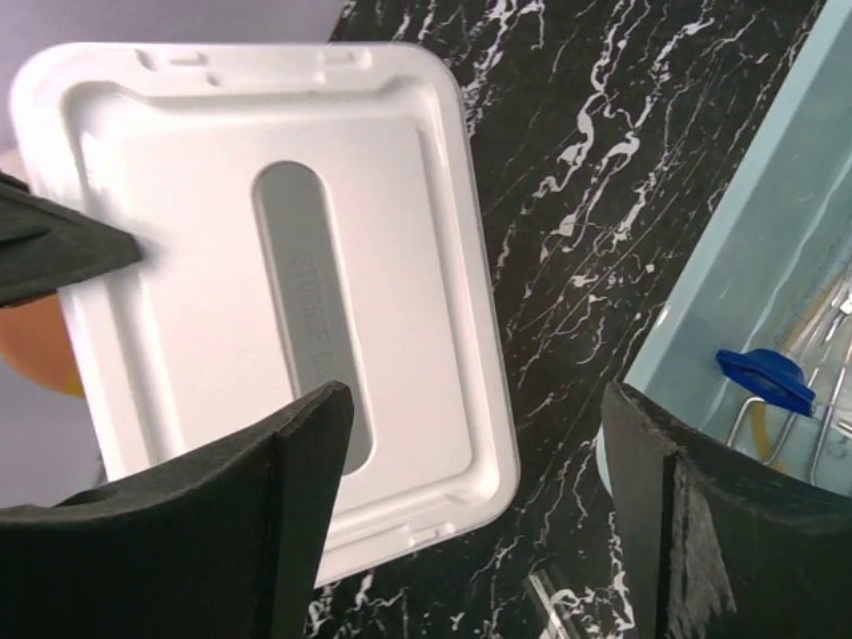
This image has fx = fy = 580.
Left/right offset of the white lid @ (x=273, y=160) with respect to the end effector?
0.11m to the left
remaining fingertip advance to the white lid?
0.17m
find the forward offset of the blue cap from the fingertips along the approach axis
0.08m
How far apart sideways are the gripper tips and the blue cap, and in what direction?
0.14m to the right
